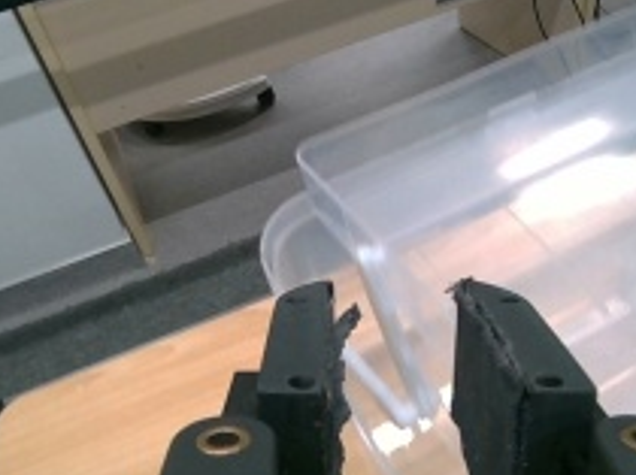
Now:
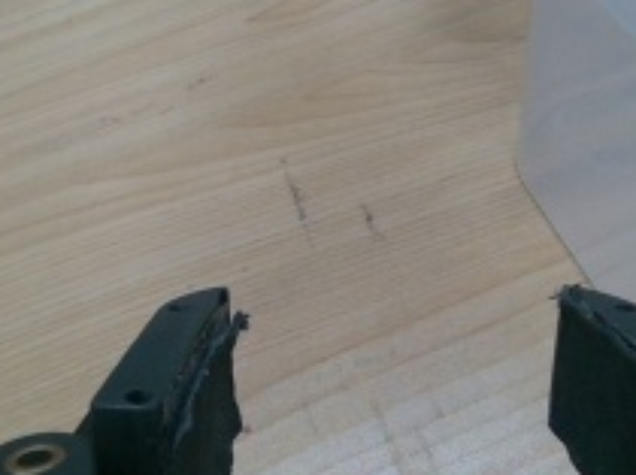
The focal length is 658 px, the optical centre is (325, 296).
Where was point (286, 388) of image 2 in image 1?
out of view
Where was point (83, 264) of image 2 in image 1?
out of view
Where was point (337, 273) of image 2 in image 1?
out of view
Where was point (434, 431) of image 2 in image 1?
out of view
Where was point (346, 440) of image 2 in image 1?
out of view
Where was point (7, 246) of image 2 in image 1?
out of view
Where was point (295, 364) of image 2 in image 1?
out of view
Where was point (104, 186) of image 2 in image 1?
out of view
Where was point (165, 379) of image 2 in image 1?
on the gripper
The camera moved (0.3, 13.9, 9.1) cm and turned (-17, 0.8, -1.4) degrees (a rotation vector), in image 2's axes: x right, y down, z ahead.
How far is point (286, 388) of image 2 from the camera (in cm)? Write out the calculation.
In image 1: out of view, so can't triangulate
Depth by eye ≈ 19.8 cm
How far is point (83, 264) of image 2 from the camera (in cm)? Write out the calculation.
In image 1: out of view, so can't triangulate
Depth by eye ≈ 23.1 cm
